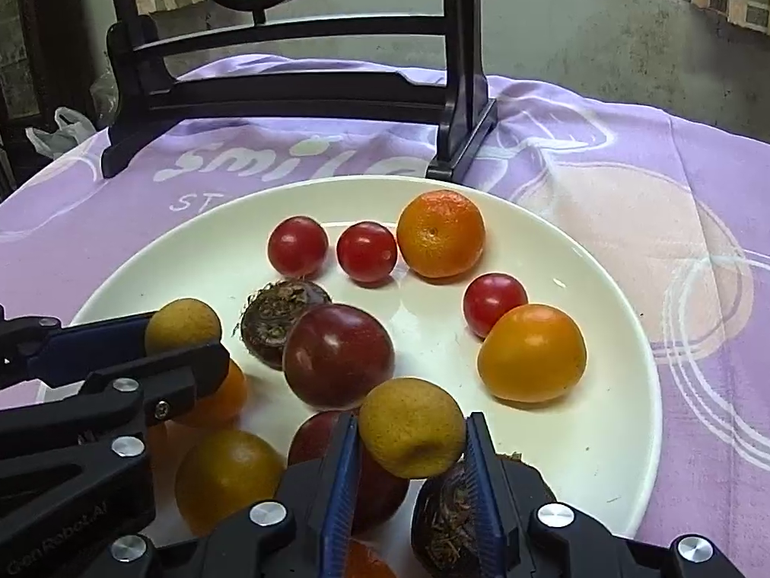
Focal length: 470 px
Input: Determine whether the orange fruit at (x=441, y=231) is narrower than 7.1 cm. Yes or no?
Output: yes
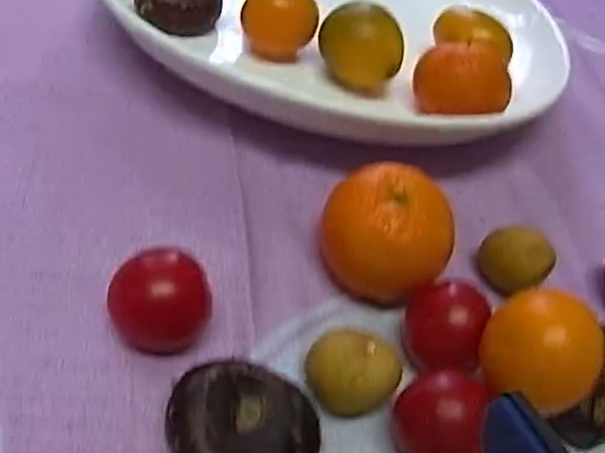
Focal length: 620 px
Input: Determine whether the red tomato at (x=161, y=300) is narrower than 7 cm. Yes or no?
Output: yes
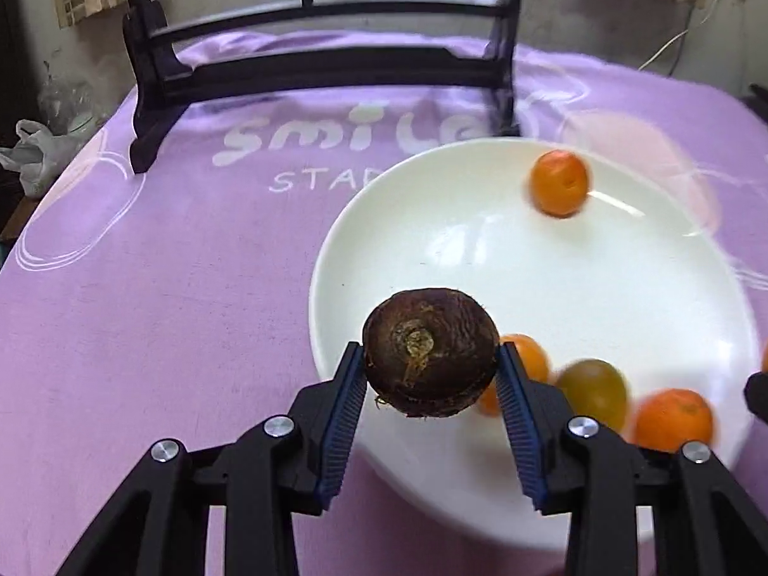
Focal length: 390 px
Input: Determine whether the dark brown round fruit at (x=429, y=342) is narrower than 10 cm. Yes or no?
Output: yes
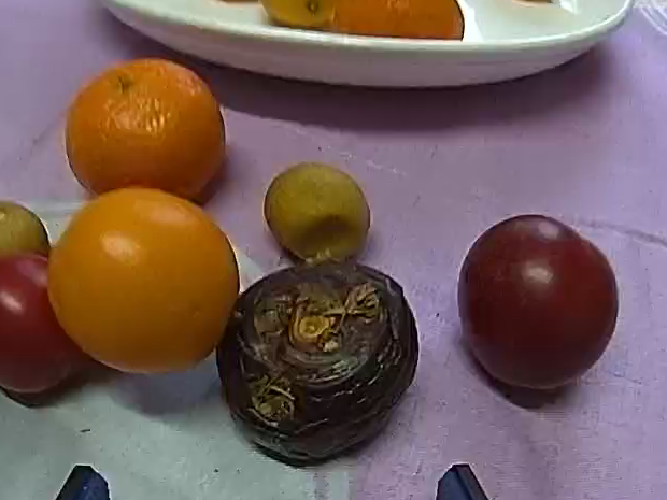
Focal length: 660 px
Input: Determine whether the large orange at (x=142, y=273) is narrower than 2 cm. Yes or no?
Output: no
